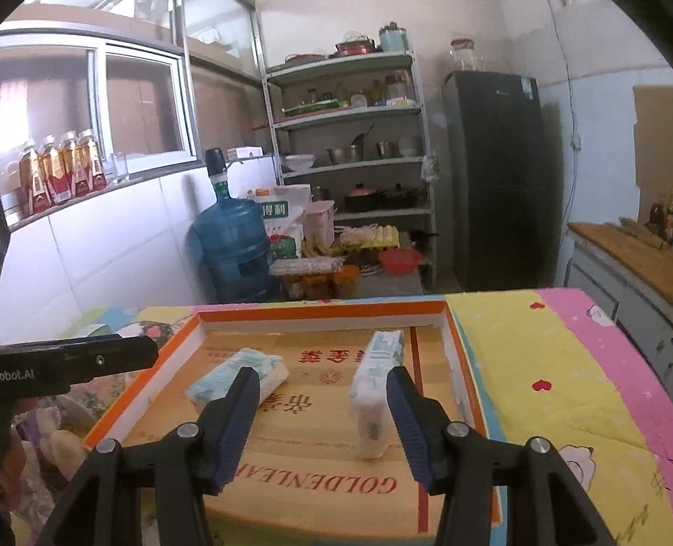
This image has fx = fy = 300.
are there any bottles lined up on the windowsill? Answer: yes, on the left
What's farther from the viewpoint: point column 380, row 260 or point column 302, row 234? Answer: Point column 302, row 234.
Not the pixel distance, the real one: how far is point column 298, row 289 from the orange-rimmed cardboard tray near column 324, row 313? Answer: 0.74 m.
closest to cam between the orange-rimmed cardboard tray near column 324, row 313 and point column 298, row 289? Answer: The orange-rimmed cardboard tray near column 324, row 313.
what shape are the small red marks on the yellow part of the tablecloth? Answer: they're shaped like hearts.
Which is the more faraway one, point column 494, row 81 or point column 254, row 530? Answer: Point column 494, row 81.
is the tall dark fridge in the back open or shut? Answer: the fridge is shut.
